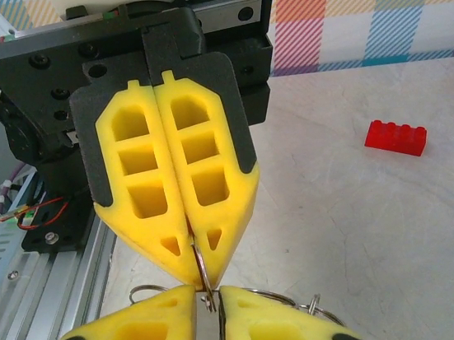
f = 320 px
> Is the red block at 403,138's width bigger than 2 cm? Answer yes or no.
yes
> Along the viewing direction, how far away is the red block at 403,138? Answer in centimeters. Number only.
38.8
